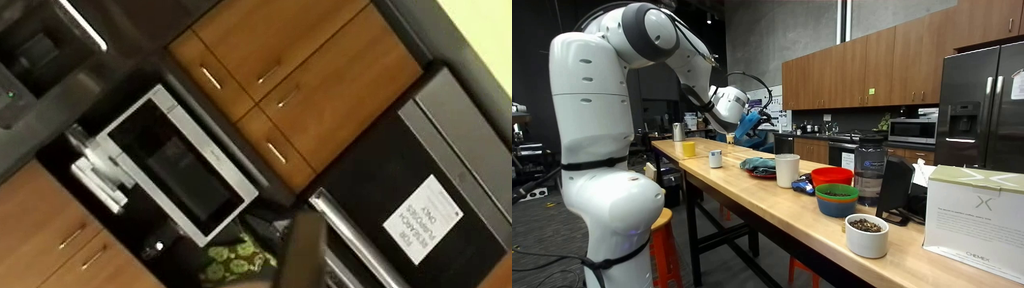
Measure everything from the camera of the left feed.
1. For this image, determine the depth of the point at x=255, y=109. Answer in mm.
roughly 2505 mm
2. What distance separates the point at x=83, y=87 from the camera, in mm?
roughly 2302 mm
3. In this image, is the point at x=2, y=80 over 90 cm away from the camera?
yes
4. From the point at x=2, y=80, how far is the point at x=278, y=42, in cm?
roughly 86.1 cm
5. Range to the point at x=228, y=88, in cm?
roughly 247.3 cm
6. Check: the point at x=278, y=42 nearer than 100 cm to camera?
no
